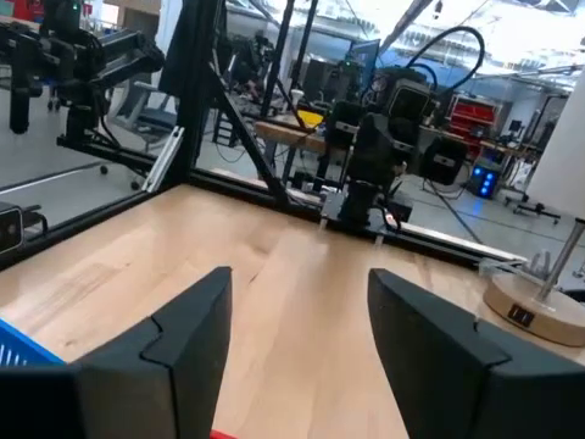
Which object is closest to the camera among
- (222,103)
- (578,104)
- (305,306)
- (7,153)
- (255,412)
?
(255,412)

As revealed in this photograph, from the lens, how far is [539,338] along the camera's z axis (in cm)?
55.3

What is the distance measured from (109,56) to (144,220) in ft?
1.395

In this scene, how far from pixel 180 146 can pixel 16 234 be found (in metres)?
0.407

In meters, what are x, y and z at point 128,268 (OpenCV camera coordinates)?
(-0.189, 0.057, 0.443)

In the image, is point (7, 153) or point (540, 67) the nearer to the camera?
point (7, 153)

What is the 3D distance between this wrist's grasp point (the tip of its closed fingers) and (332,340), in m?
0.330

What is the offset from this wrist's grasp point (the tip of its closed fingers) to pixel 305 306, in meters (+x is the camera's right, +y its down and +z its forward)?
(0.011, 0.084, 0.359)

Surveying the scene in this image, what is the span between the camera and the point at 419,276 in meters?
0.649

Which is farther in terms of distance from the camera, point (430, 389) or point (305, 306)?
point (305, 306)

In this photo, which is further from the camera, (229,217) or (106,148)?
(106,148)

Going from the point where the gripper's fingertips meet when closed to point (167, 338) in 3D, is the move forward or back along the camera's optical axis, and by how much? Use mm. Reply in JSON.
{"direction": "back", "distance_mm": 45}

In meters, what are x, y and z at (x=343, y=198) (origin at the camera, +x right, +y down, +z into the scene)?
(0.107, -0.046, 0.865)

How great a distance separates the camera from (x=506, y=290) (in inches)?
23.42

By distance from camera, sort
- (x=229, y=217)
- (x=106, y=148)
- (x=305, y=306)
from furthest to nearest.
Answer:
(x=106, y=148)
(x=229, y=217)
(x=305, y=306)

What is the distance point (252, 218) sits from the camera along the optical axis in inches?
27.54

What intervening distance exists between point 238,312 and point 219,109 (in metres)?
0.465

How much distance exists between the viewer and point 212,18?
696 millimetres

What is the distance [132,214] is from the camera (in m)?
0.588

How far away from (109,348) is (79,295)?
36.2 centimetres

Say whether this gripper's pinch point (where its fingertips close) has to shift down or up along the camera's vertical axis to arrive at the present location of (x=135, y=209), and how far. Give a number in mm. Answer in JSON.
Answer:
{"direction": "up", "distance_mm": 35}

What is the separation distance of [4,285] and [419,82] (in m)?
0.567

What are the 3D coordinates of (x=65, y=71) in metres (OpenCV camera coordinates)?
(-0.421, -0.274, 0.700)

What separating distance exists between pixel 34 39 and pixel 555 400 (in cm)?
79.8

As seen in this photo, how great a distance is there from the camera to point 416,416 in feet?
0.269

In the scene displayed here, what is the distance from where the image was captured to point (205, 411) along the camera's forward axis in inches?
3.05

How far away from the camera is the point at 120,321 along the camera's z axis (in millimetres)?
354
